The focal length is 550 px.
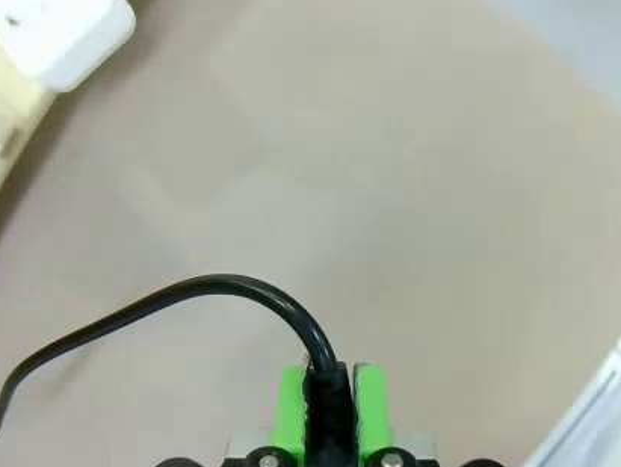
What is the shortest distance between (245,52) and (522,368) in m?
0.282

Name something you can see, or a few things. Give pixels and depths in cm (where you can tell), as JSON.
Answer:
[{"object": "cable", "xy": [203, 287]}, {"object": "desk", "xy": [428, 147], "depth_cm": 34.6}]

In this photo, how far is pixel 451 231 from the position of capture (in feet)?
1.136

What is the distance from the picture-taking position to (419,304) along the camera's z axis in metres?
0.348

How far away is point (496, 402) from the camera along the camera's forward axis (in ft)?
1.132

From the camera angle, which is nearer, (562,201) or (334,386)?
(334,386)

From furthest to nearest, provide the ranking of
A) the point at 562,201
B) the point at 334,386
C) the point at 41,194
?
the point at 41,194 > the point at 562,201 > the point at 334,386

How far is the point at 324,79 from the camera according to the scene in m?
0.350

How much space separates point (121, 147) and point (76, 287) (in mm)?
104

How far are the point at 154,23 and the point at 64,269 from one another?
0.185 m

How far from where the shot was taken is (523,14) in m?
1.195

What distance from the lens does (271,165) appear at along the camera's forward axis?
35.3 cm

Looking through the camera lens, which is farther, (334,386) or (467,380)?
(467,380)

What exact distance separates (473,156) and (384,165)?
0.194ft

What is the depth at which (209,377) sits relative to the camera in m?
0.357

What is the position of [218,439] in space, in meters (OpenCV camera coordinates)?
(-0.064, 0.142, 0.358)

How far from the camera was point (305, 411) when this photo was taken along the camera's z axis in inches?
4.99

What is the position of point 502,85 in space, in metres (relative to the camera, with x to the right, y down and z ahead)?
(0.128, -0.099, 0.343)
